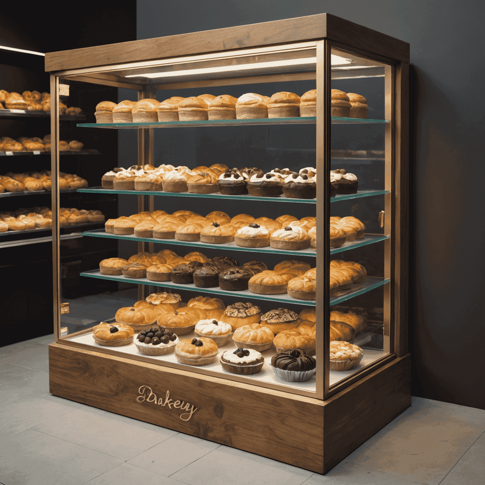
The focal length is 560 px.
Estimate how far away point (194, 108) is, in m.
3.652
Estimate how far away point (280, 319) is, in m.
3.809
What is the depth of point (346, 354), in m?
3.273
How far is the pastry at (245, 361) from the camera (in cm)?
329.5
